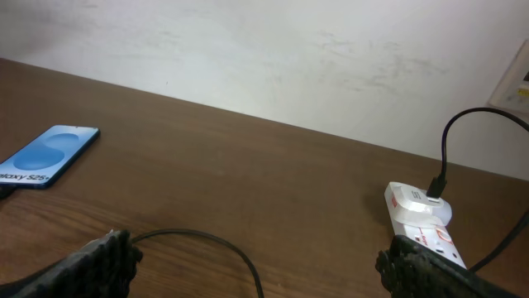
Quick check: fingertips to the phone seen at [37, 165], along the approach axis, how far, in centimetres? about 24.0 centimetres
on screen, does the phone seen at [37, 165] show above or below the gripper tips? above
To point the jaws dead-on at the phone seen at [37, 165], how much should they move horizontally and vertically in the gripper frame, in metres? left by 0.303 metres, down by 0.097 metres
